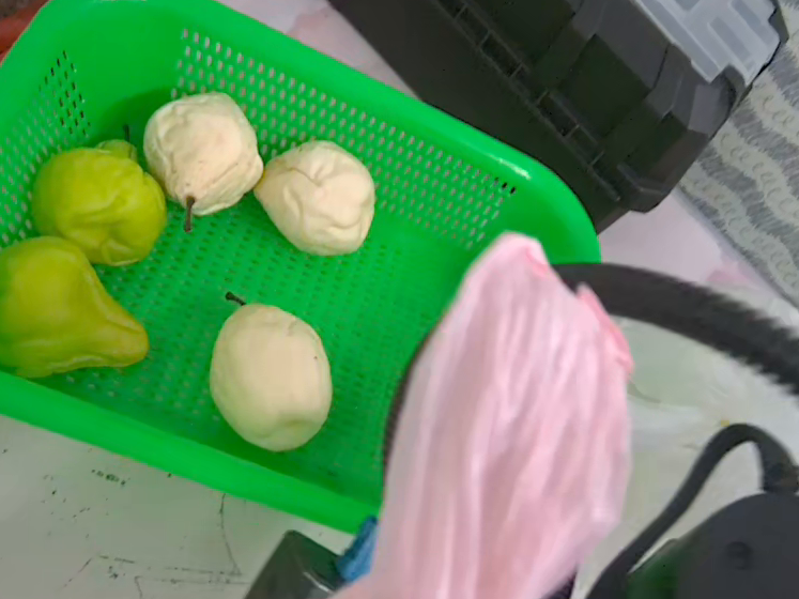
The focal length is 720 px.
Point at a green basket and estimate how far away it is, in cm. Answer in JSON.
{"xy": [128, 46], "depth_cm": 45.3}
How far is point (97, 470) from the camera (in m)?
0.413
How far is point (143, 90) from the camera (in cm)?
48.0
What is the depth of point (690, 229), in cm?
69.0
